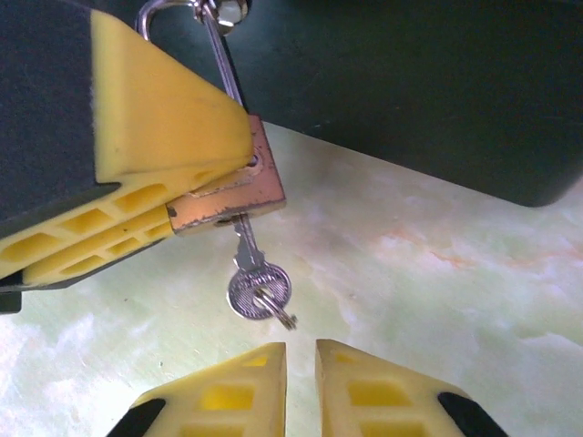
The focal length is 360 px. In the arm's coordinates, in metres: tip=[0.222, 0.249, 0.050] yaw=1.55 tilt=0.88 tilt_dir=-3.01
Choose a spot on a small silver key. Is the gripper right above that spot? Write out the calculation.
Small silver key: pixel (257, 289)
Where the gripper would land: (320, 364)
Offset right in the image ≈ -0.011 m
Offset up in the image ≈ 0.019 m
Image right, in the arm's axes = (cos(yaw), sin(yaw)) = (cos(1.55), sin(1.55)) = (0.021, 1.000)
Image up, in the arm's axes = (-sin(yaw), cos(yaw)) = (-1.000, 0.021)
Move = offset right · image right + offset up · image up = -0.011 · (0.021, 1.000) + 0.019 · (-1.000, 0.021) = (-0.019, -0.011) m
Goal = tip + move = (0.222, 0.249) + (-0.019, -0.011) = (0.203, 0.238) m
Length of the move = √((-0.019)² + (-0.011)²) = 0.022 m
Lined up (within 0.02 m)? 0.022 ≥ 0.02, so no
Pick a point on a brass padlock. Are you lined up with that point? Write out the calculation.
Brass padlock: pixel (229, 195)
Where the gripper would land: (320, 364)
Offset right in the image ≈ -0.012 m
Offset up in the image ≈ 0.037 m
Image right, in the arm's axes = (cos(yaw), sin(yaw)) = (cos(1.55), sin(1.55)) = (0.021, 1.000)
Image up, in the arm's axes = (-sin(yaw), cos(yaw)) = (-1.000, 0.021)
Move = offset right · image right + offset up · image up = -0.012 · (0.021, 1.000) + 0.037 · (-1.000, 0.021) = (-0.037, -0.011) m
Goal = tip + move = (0.222, 0.249) + (-0.037, -0.011) = (0.185, 0.238) m
Length of the move = √((-0.037)² + (-0.011)²) = 0.039 m
Lined up (within 0.02 m)? 0.039 ≥ 0.02, so no
